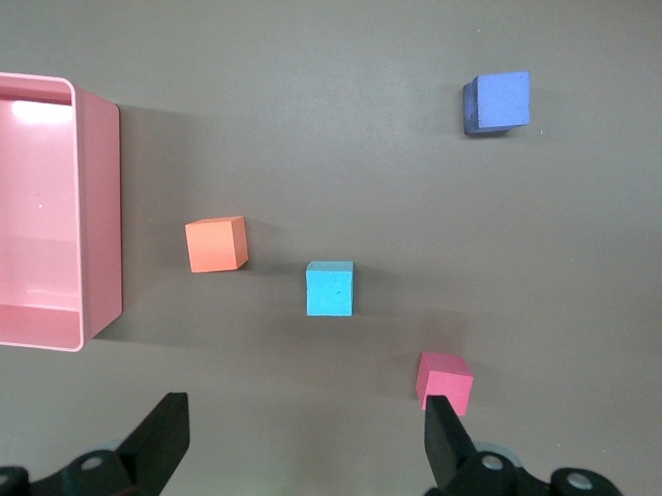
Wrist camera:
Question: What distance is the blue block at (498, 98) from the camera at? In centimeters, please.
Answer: 45.8 cm

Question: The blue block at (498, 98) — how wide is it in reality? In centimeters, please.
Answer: 7.5 cm

